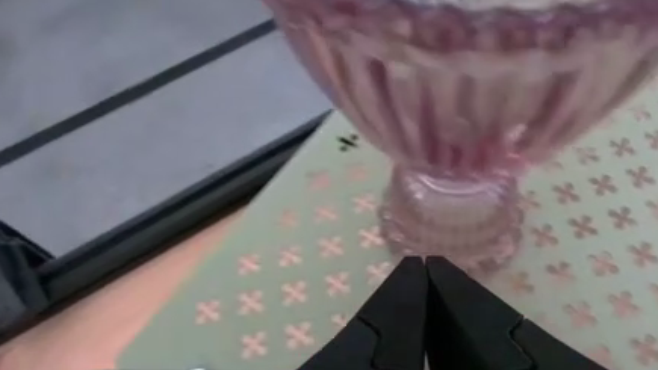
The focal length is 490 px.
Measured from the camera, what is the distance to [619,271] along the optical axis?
0.12 meters

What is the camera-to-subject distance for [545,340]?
6.5 centimetres

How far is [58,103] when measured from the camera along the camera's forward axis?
1.69 meters

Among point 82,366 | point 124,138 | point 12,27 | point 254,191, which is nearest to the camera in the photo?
point 82,366

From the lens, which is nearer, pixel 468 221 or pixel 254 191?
pixel 468 221

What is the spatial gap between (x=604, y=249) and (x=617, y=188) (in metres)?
0.02

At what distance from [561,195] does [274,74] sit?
156.3 centimetres

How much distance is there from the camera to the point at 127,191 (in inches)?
56.84

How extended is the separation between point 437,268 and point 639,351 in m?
0.06

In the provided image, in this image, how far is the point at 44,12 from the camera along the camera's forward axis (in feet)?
6.57

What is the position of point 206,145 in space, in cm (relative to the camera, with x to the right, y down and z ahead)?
(-36.0, -11.6, 150.0)

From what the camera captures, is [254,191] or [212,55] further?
[212,55]

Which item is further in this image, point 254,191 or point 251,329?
point 254,191

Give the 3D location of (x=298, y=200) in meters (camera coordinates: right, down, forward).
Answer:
(-0.009, 0.005, 0.153)

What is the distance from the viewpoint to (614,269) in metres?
0.12

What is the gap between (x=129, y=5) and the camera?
1956mm

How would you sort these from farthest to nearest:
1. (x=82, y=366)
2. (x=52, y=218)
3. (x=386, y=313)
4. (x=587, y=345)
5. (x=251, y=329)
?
(x=52, y=218) → (x=82, y=366) → (x=251, y=329) → (x=587, y=345) → (x=386, y=313)

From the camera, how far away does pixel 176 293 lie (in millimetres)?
141

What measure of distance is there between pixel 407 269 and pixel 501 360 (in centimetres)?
3.6

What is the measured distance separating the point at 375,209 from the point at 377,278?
0.074ft

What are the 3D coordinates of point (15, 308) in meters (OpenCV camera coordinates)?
(-0.165, 0.066, 0.274)

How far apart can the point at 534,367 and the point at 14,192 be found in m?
1.71

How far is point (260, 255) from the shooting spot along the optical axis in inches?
5.65
